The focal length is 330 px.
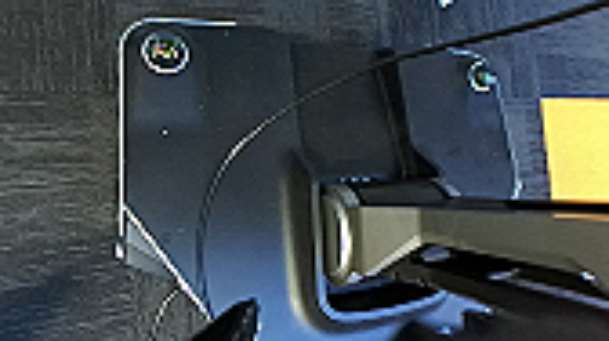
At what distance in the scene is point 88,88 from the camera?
0.622 metres

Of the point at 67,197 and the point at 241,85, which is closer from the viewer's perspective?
the point at 241,85

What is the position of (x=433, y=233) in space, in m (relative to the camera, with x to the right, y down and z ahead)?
(0.115, 0.047, 0.281)

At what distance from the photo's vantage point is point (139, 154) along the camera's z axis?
1.267 ft

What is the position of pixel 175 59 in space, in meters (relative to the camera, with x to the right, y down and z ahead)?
(-0.159, -0.153, 0.413)

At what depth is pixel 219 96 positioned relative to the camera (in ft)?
1.418

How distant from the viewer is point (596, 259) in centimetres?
19.9

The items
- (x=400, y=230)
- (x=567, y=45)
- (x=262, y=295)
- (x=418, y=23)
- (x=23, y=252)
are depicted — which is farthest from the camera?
(x=567, y=45)

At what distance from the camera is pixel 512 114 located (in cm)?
105.6

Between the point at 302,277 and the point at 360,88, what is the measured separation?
0.334m

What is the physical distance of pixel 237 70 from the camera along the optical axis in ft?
1.473

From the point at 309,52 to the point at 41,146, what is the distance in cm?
51.4

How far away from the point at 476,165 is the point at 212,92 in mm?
457

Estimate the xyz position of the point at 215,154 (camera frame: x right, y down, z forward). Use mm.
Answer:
(-108, -32, 416)

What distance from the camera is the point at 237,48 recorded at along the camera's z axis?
456mm

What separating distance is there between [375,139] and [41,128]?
1.973 ft

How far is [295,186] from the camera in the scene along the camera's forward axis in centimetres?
42.5

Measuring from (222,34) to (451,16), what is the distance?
0.815 m

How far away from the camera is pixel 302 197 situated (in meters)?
0.415

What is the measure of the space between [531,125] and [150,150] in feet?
3.944

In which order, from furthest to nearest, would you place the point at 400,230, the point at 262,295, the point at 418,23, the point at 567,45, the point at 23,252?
1. the point at 567,45
2. the point at 418,23
3. the point at 23,252
4. the point at 262,295
5. the point at 400,230

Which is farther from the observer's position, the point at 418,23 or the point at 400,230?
the point at 418,23

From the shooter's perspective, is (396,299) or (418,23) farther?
(418,23)
